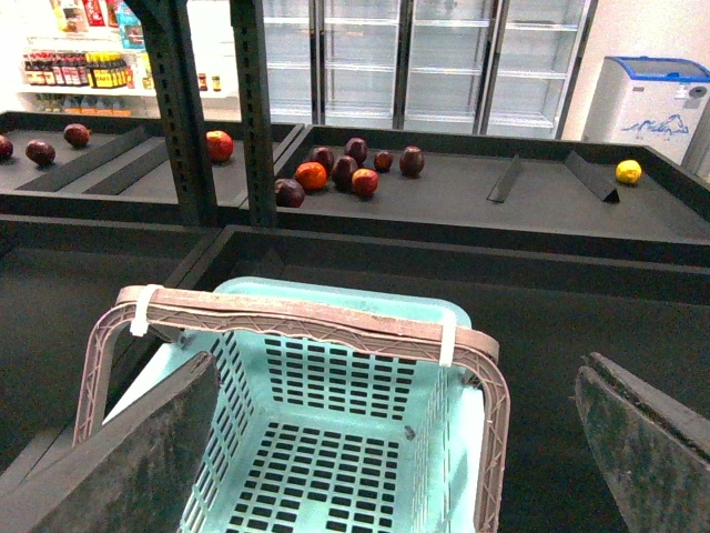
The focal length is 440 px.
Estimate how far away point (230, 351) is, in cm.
51.2
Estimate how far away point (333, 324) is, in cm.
27.9
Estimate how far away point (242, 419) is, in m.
0.53
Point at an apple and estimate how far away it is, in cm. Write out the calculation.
Location: (366, 180)
Edges: (364, 169), (364, 197)
Size in pixels = 197 − 169 = 28 px
Actual size ≈ 7.6 cm
Distance = focal length × actual size ÷ size in pixels = 440 × 7.6 ÷ 28 = 119.4 cm
